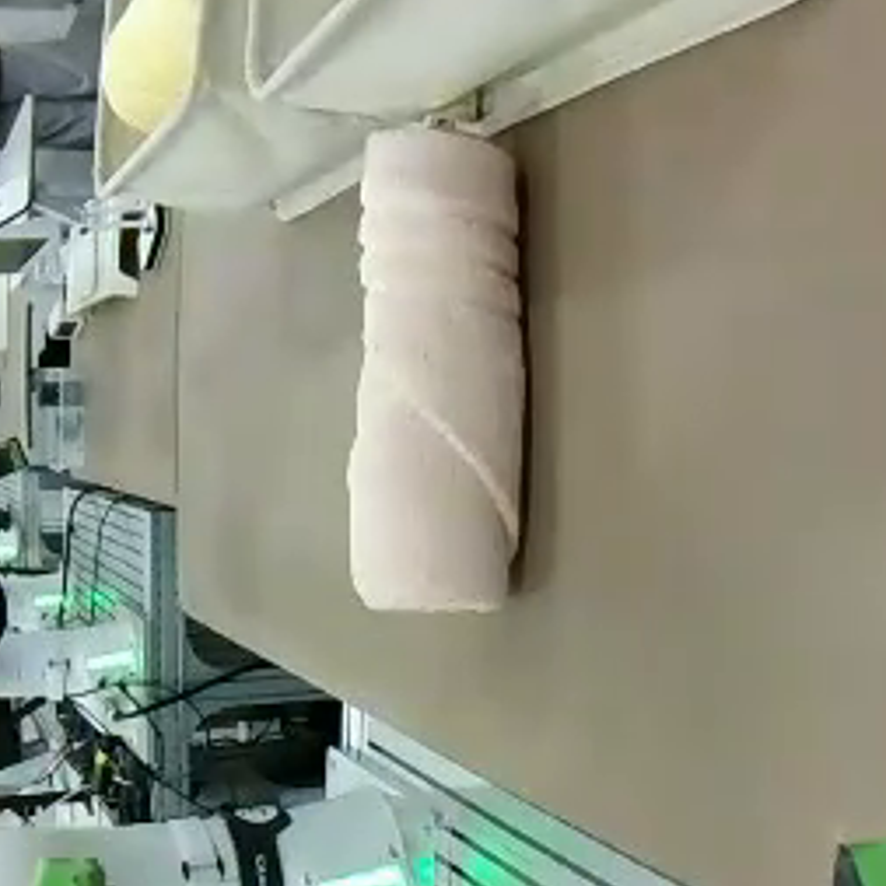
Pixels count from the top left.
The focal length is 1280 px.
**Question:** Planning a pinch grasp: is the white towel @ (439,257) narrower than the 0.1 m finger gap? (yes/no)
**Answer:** Yes.

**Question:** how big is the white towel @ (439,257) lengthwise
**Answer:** close to 0.209 m

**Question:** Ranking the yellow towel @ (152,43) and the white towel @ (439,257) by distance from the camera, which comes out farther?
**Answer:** That would be the yellow towel.

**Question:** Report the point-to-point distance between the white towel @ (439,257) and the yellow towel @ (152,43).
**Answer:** The distance is about 0.336 m.

